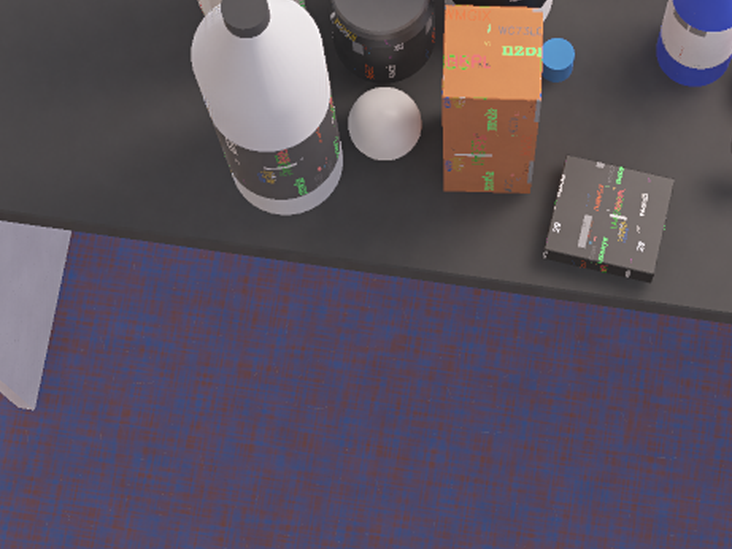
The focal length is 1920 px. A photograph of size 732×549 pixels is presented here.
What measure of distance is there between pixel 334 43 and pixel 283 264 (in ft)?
3.034

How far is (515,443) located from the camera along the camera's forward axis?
2.353m

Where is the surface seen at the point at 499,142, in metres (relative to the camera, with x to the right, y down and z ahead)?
(0.096, -0.096, 1.378)

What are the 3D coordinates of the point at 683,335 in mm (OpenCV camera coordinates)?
(396, 76, 2378)

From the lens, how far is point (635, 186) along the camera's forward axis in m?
1.465

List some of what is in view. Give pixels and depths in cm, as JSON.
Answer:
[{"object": "ball", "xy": [385, 124], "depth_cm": 145.8}, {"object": "cap", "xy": [556, 59], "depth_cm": 149.4}]

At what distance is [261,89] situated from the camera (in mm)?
1260

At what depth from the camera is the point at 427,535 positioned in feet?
7.644

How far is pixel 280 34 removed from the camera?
4.075 ft

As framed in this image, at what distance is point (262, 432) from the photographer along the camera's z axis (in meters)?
2.372

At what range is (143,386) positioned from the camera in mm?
2394

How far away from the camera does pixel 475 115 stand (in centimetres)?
132.5
